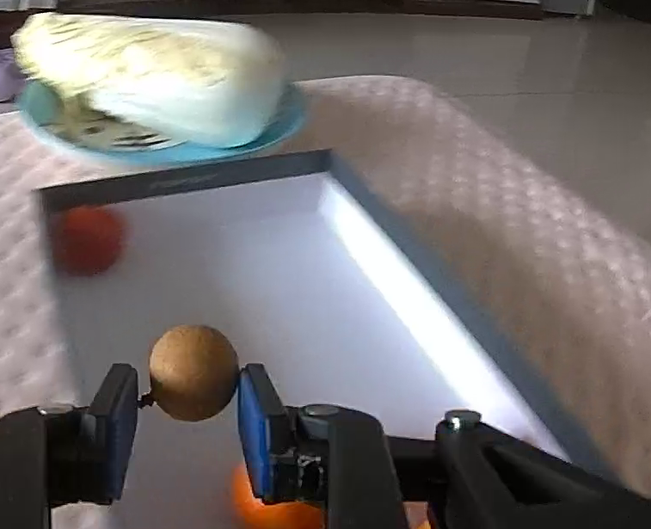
(1) Check: the surface at [294, 32] nearer than 40 in to camera?
Solution: Nope.
(2) Check which of the surface at [619, 387] and the surface at [76, 459] is farther from the camera.
Solution: The surface at [619, 387].
(3) Distance of the surface at [168, 499] from the lens? A rough figure will do.
Solution: Approx. 9 in.
(4) How much extra depth does the surface at [173, 139] have over the surface at [371, 198]? A rough figure will do.
Solution: Approx. 3 in.
(5) camera to the surface at [615, 317] distance pls
A rough figure will do.
Solution: Approx. 14 in.
